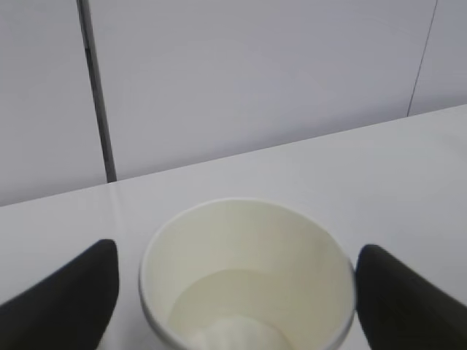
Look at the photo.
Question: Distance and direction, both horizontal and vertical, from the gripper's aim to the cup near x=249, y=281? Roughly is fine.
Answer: Slide 5 mm to the right and 44 mm down.

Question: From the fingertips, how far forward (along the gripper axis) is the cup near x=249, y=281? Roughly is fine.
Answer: About 48 mm, forward only.

